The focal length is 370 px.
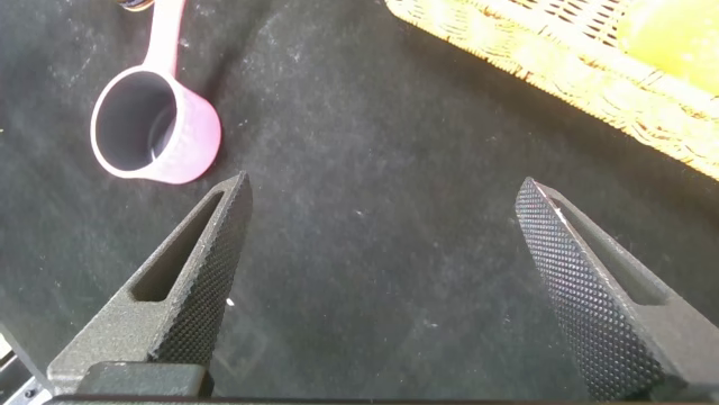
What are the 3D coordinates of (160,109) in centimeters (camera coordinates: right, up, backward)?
(-17.9, 8.8, -32.9)

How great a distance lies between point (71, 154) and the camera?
368 mm

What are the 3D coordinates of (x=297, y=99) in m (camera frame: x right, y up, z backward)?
(-0.049, 0.088, -0.300)

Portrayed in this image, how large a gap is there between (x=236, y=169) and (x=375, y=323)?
17.1 centimetres

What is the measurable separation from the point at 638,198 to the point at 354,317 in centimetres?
20.2

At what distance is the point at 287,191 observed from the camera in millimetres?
296

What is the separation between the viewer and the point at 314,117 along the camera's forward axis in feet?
0.965

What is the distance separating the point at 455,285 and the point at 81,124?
0.394 metres

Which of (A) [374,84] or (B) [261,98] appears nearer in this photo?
(A) [374,84]

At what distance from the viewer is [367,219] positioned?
0.274 meters

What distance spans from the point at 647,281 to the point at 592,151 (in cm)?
18.0

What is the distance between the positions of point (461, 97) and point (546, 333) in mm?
169

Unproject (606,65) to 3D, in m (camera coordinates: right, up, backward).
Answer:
(0.123, 0.069, -0.179)

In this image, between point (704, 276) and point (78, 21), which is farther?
point (78, 21)

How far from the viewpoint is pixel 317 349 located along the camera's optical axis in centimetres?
27.7

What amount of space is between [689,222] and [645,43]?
108 mm

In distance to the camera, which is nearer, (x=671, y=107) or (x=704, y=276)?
(x=671, y=107)

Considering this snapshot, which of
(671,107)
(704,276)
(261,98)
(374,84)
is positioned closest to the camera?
(671,107)

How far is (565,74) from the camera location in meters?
0.214

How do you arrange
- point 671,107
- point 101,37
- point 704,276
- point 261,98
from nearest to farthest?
1. point 671,107
2. point 704,276
3. point 261,98
4. point 101,37

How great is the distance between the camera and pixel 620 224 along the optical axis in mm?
226

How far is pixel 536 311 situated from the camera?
236mm

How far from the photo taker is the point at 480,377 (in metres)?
0.242
